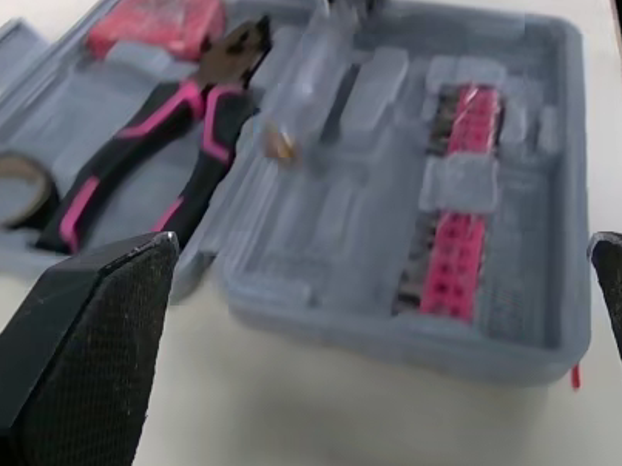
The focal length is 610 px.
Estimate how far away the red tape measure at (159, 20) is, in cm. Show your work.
Physical size ~ 6.3 cm
Edges: (101, 19), (225, 23)
Size in the image = sqrt((225 - 101)**2 + (23 - 19)**2) = 124 px
Depth = focal length * physical size / size in the image = 610 * 6.3 / 124 = 31.0 cm
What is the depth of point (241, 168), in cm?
23.5
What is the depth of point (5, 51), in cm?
28.2
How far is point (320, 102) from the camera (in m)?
0.253
